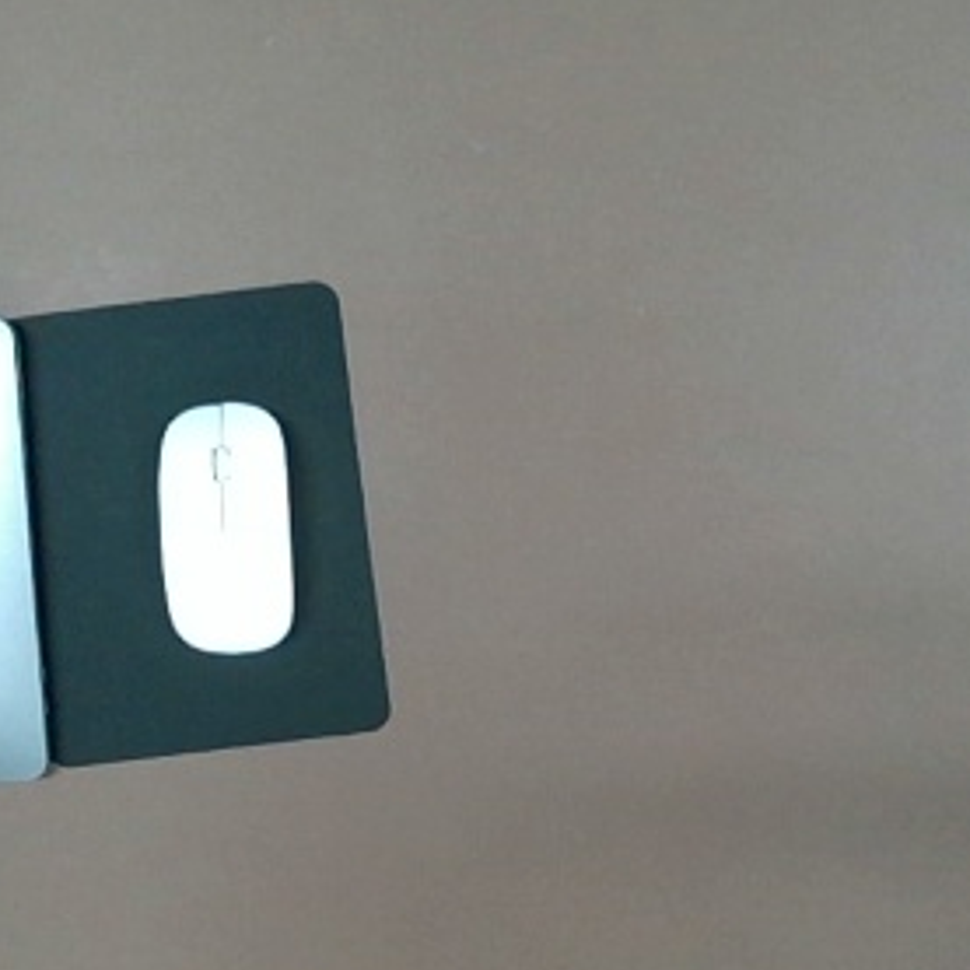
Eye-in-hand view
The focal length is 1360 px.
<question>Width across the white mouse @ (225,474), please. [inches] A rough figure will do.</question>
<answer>2 in</answer>
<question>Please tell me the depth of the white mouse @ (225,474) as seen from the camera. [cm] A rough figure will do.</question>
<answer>62 cm</answer>
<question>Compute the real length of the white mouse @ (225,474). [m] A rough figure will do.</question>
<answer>0.11 m</answer>
